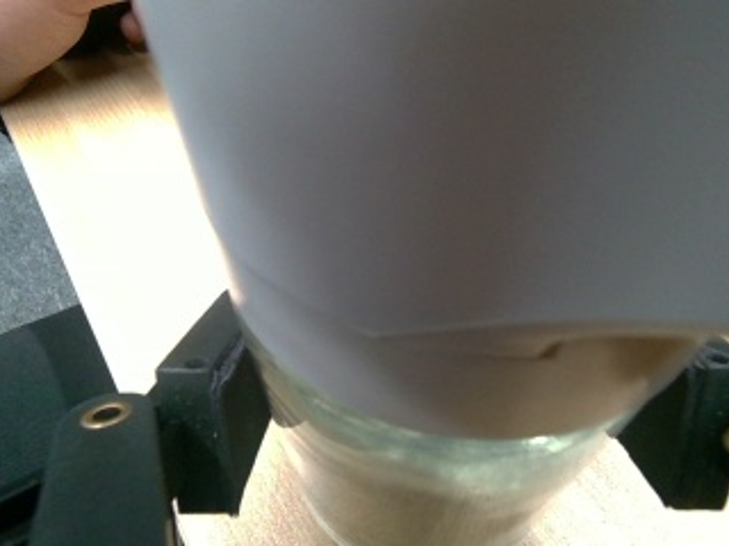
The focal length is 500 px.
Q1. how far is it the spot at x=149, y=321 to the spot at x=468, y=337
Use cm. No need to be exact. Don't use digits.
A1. Twelve centimetres.

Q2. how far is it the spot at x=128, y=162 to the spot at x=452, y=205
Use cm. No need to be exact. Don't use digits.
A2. Nineteen centimetres.

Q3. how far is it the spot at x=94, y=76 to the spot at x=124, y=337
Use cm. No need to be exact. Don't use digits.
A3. Sixteen centimetres.

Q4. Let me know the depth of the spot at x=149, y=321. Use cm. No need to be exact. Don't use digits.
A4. Fourteen centimetres.

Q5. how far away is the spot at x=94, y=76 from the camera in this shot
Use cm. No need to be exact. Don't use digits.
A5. Twenty-four centimetres.

